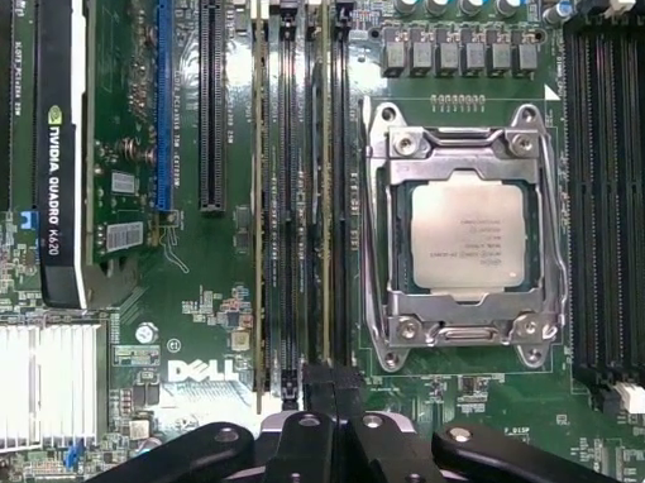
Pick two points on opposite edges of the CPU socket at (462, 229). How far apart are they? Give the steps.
True size ≈ 8.3 cm
Opposite edges: (460, 128), (466, 345)
Apparent size = √((466 - 460)² + (345 - 128)²) = 217 px
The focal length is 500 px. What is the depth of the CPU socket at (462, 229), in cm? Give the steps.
Depth = focal length × true size / apparent size = 500 × 8.3 / 217 = 19.1 cm
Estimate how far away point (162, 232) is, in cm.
19.0
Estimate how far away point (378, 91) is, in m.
0.196
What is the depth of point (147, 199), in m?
0.167
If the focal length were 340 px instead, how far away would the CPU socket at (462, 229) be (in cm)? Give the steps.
Depth = focal length × true size / apparent size = 340 × 8.3 / 217 = 13.0 cm
